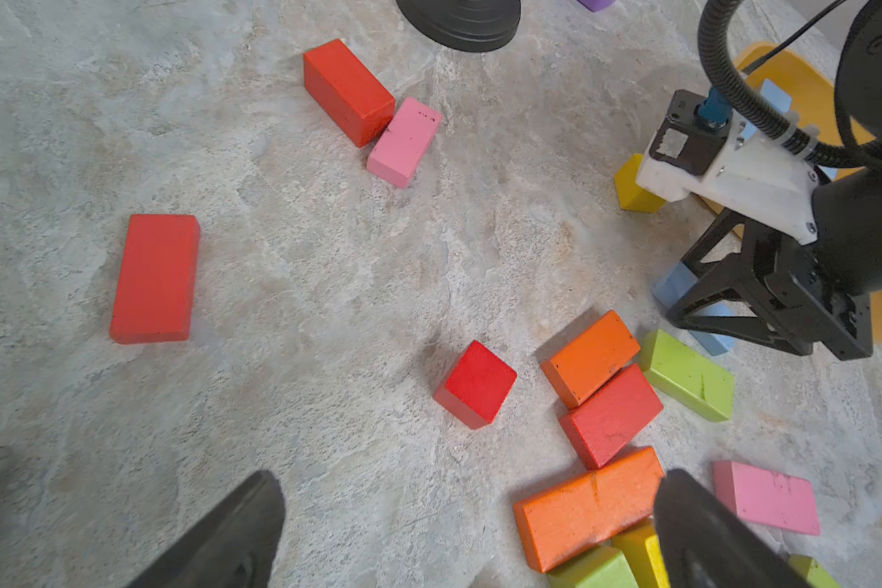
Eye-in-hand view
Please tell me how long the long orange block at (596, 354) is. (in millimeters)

Best guess, 58 mm.

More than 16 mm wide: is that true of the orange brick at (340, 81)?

Yes

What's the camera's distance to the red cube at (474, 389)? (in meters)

0.216 m.

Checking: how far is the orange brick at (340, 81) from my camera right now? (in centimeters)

Around 27.3 cm.

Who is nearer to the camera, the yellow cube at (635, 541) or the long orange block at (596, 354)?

The yellow cube is in front.

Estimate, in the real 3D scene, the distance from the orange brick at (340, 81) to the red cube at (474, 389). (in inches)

The distance is about 7.4 in.

